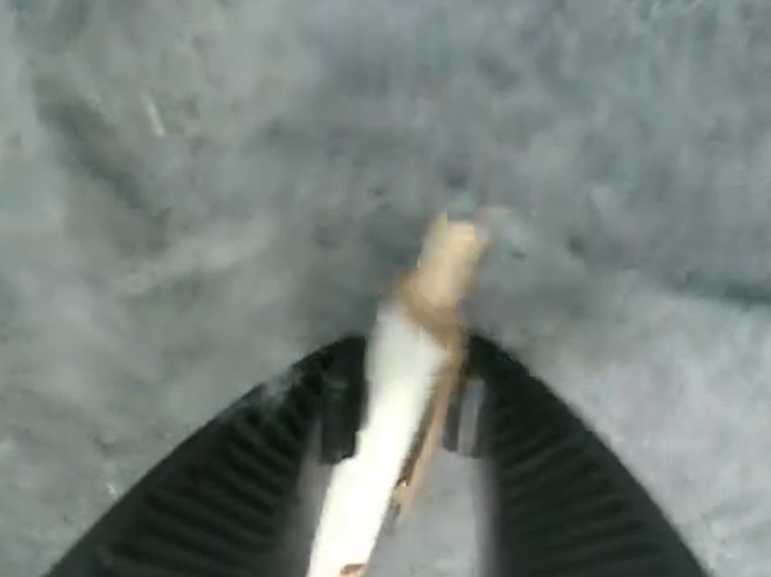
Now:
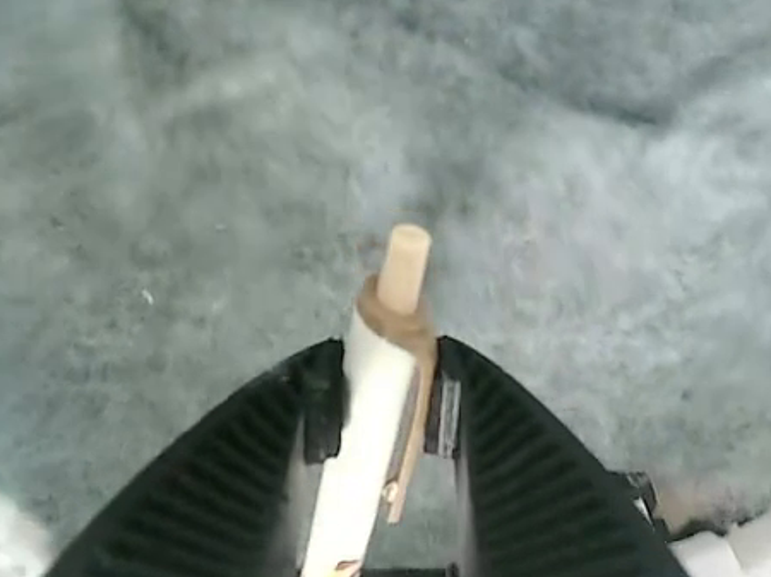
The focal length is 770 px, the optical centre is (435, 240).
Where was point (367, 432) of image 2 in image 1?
moved
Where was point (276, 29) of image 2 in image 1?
[280, 184]
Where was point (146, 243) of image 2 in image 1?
[113, 435]
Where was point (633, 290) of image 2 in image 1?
[736, 501]
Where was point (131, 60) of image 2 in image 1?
[93, 220]
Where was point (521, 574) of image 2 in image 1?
on the gripper
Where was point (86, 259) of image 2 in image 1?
[38, 452]
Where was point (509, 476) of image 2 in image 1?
on the gripper
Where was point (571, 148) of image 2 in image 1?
[661, 329]
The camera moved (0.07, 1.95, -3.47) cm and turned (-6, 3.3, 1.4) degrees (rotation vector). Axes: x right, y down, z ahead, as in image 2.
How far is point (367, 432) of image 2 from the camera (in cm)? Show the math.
In image 1: it moved, so can't triangulate
Depth by eye: about 12.7 cm
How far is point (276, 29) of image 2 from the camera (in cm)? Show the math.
In image 1: (280, 184)
Lens distortion: small
Without the rotation = (280, 184) rotated by (6, -3.3, -1.4) degrees = (228, 105)
Disparity in y = 105 - 29 = 76 px
Pixels from centre = 105 - 240 = -135 px
Depth = (focal length * move down - pixels from centre * move ahead) / disparity = (770 * 1.95 - (-135) * (-3.47)) / 76 = (1501.5 - 468.45) / 76 = 1033.05 / 76 = 13.6 cm
